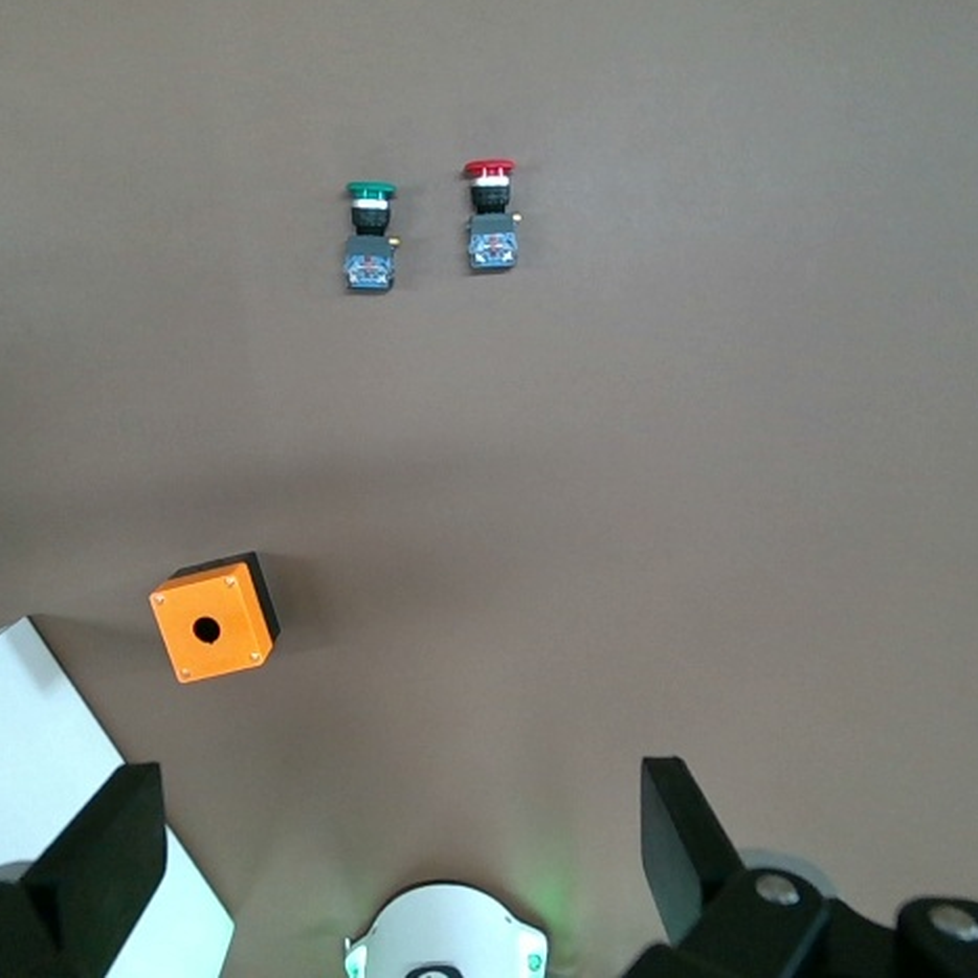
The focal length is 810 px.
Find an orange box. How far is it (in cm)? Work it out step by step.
Position in the image: (212, 610)
Opposite edges: (161, 634), (270, 603)
Apparent size = √((270 - 161)² + (634 - 603)²) = 113 px
Real size ≈ 8.7 cm
Depth = focal length · real size / apparent size = 810 · 8.7 / 113 = 62.4 cm
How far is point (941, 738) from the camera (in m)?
0.715
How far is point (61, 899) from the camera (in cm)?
11.4
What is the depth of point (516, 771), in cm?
72.8
